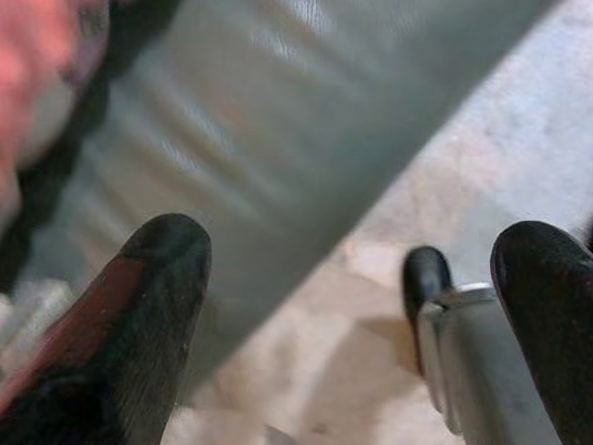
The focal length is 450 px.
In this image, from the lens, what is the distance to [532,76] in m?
0.59

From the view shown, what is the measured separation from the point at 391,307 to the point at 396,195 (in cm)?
16.5

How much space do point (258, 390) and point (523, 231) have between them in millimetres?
683

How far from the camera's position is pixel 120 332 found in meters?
0.06

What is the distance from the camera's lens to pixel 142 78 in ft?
0.74

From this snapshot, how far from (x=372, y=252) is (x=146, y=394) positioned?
1.971 feet

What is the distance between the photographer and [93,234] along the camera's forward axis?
0.782ft

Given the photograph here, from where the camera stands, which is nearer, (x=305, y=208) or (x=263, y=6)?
(x=263, y=6)

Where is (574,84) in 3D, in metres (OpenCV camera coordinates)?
(0.377, -0.187, 0.588)

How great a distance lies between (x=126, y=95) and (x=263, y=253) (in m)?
0.11

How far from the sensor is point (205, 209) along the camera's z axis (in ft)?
0.78

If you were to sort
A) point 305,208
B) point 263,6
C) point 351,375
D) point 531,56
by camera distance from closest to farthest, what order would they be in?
point 263,6, point 305,208, point 531,56, point 351,375

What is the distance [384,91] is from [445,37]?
0.04 meters

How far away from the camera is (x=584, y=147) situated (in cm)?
59.5

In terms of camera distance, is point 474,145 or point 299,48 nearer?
point 299,48

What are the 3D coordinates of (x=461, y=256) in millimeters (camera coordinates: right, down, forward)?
(235, 49, 638)

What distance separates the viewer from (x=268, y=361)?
706 millimetres

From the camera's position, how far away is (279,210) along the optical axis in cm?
24.7

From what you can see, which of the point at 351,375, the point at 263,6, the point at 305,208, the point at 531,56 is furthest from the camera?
the point at 351,375

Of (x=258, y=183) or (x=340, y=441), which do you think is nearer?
(x=258, y=183)

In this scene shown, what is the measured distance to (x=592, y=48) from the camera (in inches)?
22.81

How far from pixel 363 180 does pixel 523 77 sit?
0.46 m

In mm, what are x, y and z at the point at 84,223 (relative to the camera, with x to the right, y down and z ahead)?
(-108, 0, 238)
